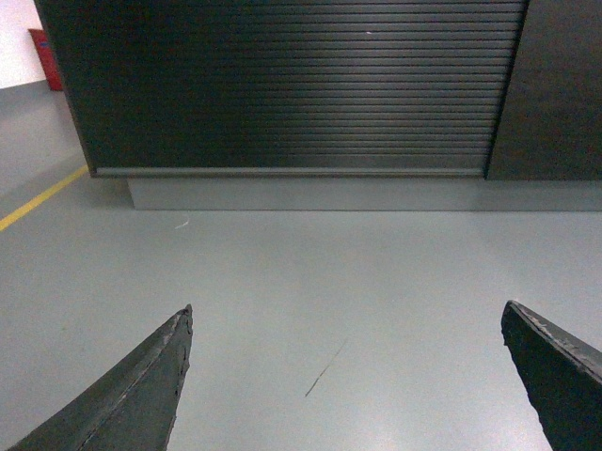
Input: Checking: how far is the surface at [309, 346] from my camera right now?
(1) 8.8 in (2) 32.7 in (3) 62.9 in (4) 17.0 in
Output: (2) 32.7 in
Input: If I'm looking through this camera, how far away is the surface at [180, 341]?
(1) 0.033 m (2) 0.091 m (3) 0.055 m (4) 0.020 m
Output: (2) 0.091 m
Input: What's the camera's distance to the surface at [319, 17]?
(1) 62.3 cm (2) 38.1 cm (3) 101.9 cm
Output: (3) 101.9 cm
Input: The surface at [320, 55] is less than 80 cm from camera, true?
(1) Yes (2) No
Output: (2) No
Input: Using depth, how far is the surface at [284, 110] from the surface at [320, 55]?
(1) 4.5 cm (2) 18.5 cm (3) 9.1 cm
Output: (2) 18.5 cm
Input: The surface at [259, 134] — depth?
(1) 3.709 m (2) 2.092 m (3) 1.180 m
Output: (3) 1.180 m
